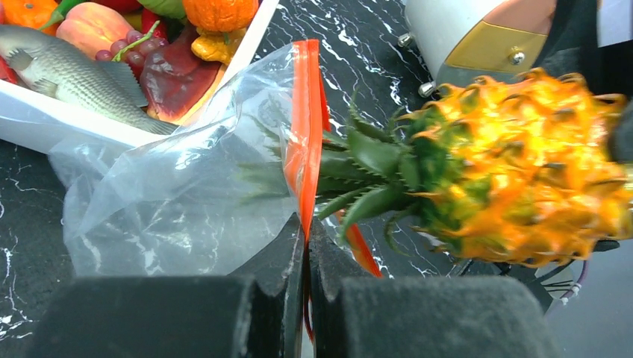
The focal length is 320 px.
depth reading for the spot at pixel (612,331): 513 millimeters.
camera depth of the spot at pixel (360,169): 156 millimeters.
the spot at pixel (390,253) rearward offset from the spot at pixel (48,121): 207 millimeters.
the spot at pixel (27,39) depth: 291 millimeters.
